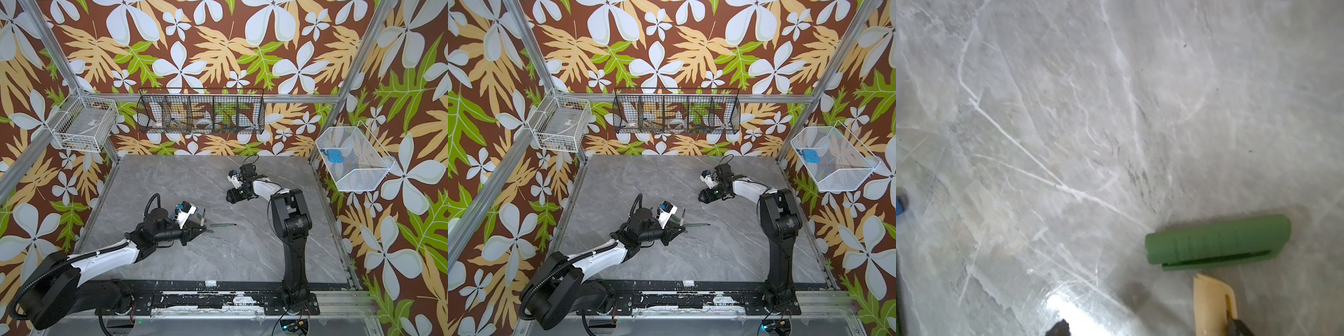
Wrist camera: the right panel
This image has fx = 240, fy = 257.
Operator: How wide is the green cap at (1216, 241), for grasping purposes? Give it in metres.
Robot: 0.019 metres
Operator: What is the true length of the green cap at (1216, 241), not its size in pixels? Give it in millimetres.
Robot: 58 millimetres
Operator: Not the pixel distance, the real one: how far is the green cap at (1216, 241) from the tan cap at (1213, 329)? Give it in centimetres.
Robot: 3.3 centimetres
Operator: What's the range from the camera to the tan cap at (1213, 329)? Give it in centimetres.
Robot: 9.6 centimetres
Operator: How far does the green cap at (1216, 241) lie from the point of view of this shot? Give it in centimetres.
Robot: 9.7 centimetres
